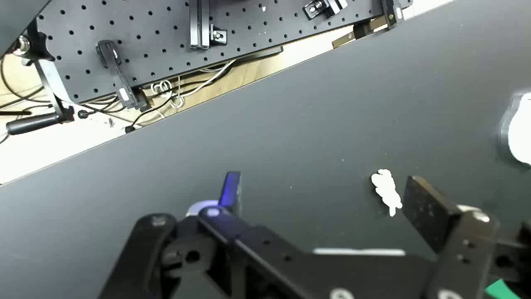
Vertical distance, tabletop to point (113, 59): 2.9 cm
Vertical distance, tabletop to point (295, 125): 0.0 cm
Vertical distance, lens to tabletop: 54.5 cm
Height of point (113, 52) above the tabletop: 2.6 cm
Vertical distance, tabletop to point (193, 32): 3.0 cm
